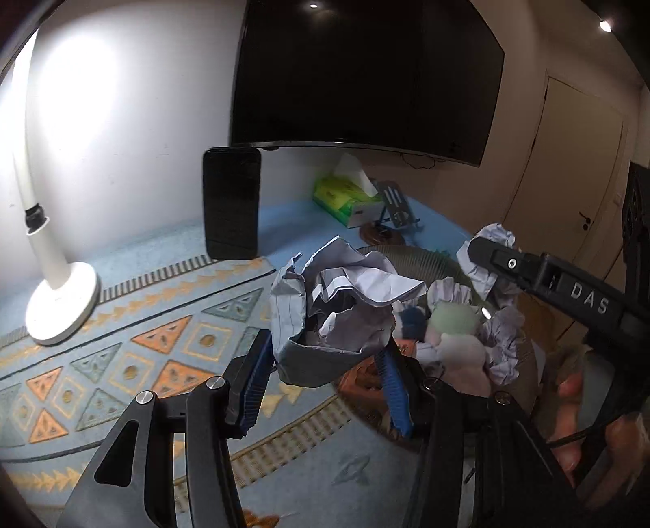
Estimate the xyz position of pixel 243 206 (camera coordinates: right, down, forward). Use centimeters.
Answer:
(-10.2, -8.5, 30.7)

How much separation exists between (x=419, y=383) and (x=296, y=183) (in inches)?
18.97

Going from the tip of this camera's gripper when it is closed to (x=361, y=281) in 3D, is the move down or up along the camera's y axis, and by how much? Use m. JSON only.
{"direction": "up", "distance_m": 0.031}

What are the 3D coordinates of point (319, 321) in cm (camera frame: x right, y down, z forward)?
(-0.1, 1.8, 9.1)

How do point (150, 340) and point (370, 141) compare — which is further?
point (370, 141)

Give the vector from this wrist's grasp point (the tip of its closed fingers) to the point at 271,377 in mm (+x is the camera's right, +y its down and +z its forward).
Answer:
(-49, 69, 93)

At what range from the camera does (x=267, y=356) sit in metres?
0.10

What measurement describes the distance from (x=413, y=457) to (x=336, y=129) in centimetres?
43.5

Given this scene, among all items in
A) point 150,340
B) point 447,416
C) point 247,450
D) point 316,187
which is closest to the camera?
point 447,416

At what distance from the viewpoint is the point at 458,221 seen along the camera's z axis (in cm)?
118.6

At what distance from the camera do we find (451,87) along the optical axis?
0.43m

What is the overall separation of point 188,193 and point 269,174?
15.7 centimetres

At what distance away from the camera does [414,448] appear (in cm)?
17.9

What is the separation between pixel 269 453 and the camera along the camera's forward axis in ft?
0.54

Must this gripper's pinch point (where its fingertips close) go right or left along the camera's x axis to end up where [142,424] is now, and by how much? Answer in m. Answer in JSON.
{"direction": "left", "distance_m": 0.053}

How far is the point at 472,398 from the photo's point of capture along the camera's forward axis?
2.59 inches

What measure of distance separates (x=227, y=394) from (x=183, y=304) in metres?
0.24

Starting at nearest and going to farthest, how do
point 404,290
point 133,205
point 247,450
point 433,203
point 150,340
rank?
point 404,290 → point 247,450 → point 150,340 → point 133,205 → point 433,203

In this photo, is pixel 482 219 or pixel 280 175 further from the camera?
pixel 482 219

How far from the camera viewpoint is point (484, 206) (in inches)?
52.36

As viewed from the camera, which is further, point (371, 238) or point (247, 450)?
point (371, 238)

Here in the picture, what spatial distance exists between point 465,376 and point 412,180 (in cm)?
67.8

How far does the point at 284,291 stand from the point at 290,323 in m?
0.01

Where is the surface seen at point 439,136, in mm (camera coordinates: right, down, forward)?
(298, -342, 516)

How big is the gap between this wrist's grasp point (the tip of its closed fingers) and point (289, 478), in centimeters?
13.8

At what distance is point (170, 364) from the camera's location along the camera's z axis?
0.21 meters

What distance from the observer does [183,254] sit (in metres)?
0.34
